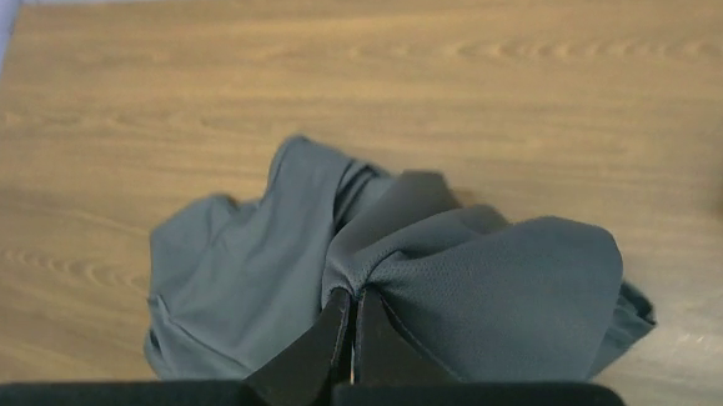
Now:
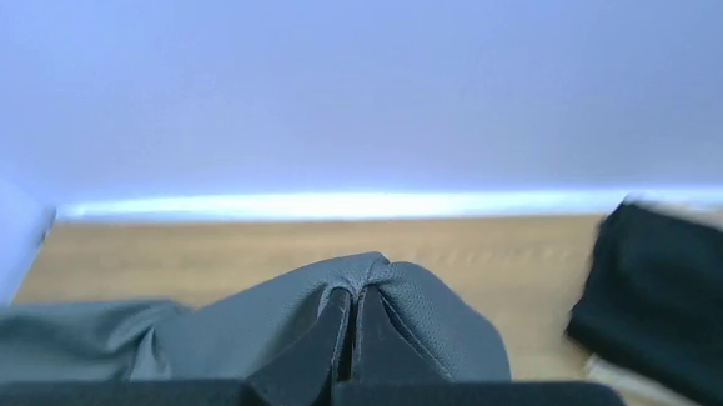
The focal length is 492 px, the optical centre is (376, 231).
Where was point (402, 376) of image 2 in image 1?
on the gripper
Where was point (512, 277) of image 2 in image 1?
[664, 86]
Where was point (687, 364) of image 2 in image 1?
out of view
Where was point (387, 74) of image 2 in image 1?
out of view
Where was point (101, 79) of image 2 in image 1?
out of view
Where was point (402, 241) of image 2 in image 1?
[485, 24]
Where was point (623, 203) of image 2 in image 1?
out of view
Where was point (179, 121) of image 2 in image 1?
out of view
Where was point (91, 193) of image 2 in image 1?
out of view
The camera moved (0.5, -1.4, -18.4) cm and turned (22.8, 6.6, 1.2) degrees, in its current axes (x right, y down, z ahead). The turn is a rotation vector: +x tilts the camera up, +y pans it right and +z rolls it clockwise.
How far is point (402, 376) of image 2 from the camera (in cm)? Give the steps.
In image 1: it moves with the camera, so can't triangulate
Estimated depth ≈ 8.1 cm
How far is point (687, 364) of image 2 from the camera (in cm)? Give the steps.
In image 1: out of view, so can't triangulate
Estimated depth ≈ 41.2 cm
